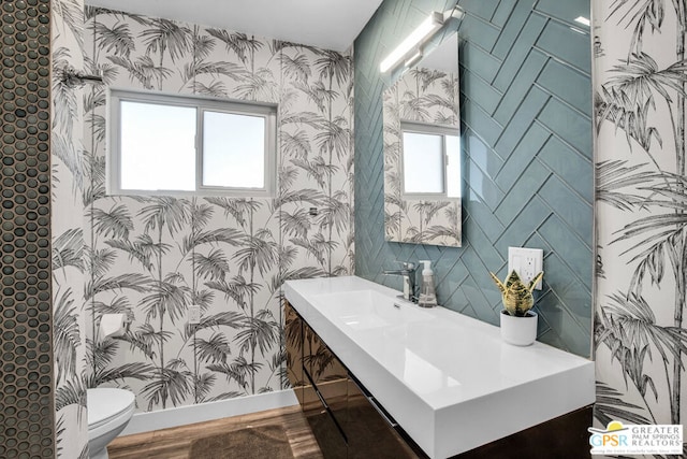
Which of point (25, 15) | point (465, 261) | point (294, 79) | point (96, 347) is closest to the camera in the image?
point (25, 15)

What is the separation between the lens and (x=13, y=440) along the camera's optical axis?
2.28 ft

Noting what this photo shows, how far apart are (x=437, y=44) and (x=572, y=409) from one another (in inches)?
58.3

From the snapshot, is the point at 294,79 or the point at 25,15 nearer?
the point at 25,15

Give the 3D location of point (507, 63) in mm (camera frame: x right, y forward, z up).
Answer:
(571, 1160, 577)

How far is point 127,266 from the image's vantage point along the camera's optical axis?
6.63 feet

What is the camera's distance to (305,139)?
7.82 feet

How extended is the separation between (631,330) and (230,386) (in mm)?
2163

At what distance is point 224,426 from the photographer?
2.09 m

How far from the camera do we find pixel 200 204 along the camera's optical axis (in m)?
2.14

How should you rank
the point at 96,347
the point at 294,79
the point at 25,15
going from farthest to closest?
1. the point at 294,79
2. the point at 96,347
3. the point at 25,15

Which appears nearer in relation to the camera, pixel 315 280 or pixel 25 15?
pixel 25 15

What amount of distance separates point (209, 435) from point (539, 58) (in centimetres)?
246

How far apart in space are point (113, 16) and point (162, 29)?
26 cm

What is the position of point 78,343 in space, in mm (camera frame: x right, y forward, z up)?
(-655, 823, -282)

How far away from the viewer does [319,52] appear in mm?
2428

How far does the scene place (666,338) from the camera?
76 cm

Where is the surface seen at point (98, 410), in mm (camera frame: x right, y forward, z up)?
(-1125, 1525, -827)

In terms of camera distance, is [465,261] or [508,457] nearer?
[508,457]

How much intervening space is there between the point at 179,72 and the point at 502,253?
2152 millimetres

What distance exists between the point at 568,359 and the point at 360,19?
7.08 ft

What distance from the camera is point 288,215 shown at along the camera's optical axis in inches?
91.9

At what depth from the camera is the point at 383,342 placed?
106 cm
